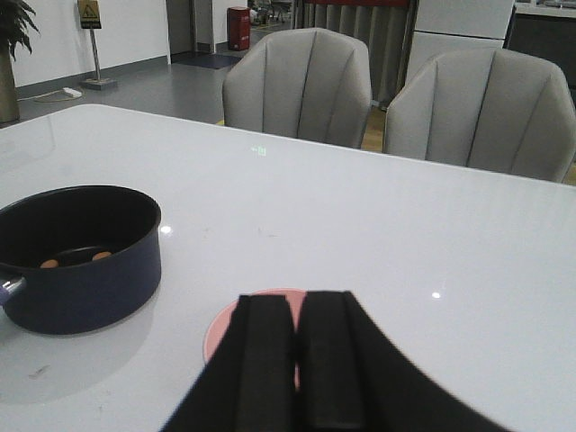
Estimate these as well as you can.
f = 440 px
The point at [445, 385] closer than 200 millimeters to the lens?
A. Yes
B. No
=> B.
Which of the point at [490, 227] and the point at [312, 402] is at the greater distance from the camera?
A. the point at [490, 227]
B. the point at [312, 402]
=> A.
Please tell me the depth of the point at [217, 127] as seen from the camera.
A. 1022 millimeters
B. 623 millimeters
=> A.
